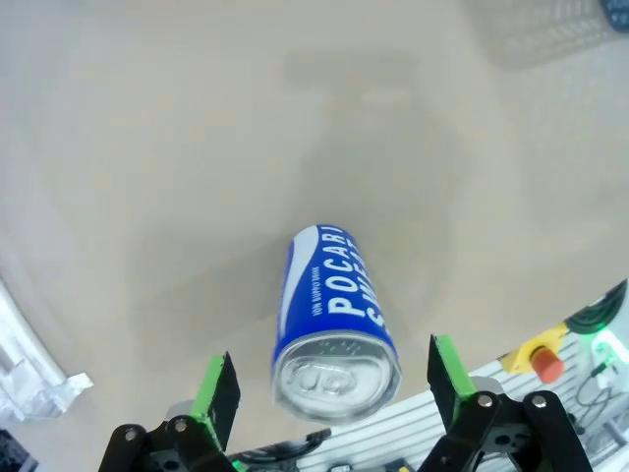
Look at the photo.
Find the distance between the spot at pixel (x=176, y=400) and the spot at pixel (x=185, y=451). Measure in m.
I get 0.256 m.
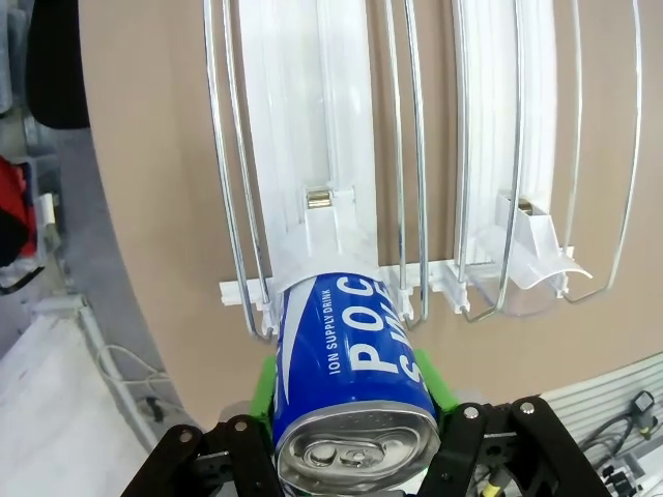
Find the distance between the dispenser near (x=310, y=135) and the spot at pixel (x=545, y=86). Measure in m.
I get 0.143 m.
